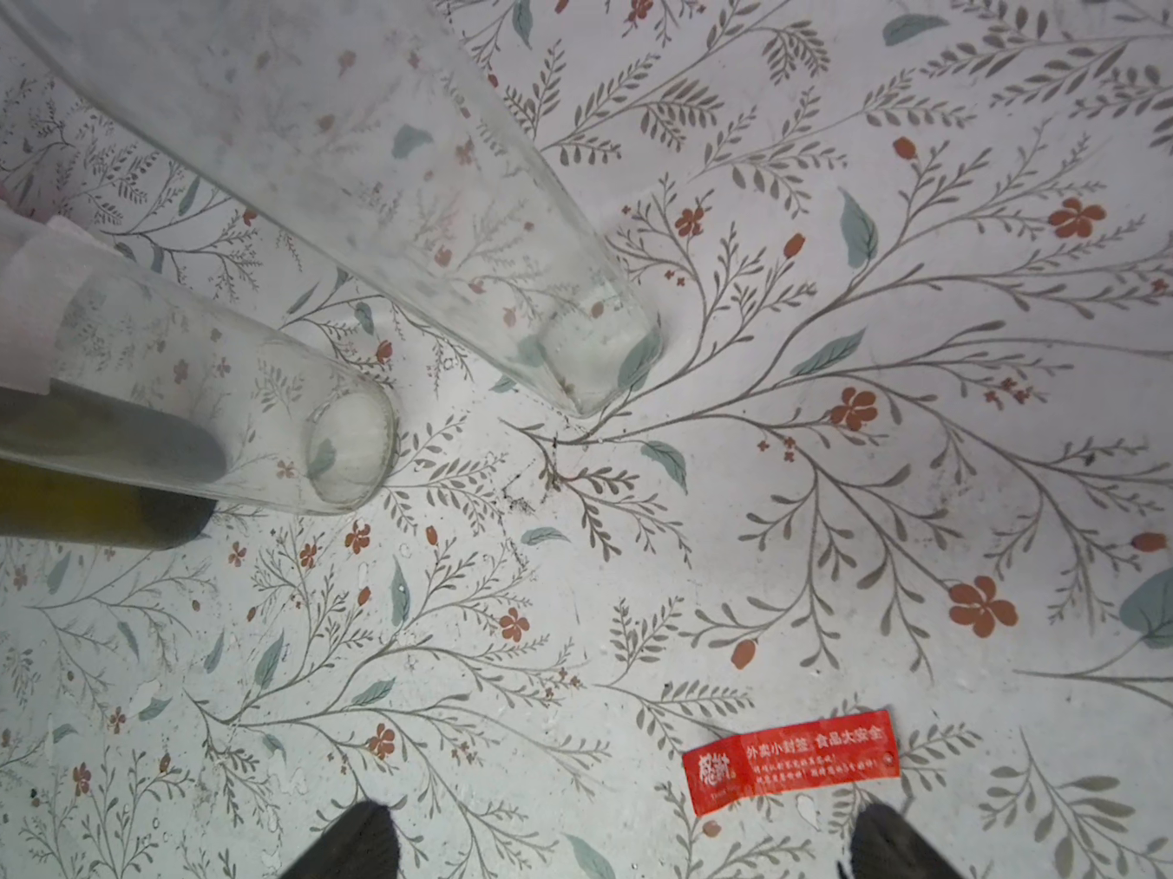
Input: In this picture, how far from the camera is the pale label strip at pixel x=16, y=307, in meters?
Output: Looks like 0.174 meters.
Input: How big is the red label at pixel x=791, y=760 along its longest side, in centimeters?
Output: 7.3 centimeters.
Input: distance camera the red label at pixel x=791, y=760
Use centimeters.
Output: Maybe 21.2 centimeters.
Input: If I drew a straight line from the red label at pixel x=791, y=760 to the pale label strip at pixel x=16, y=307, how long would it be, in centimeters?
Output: I'd say 28.4 centimeters.
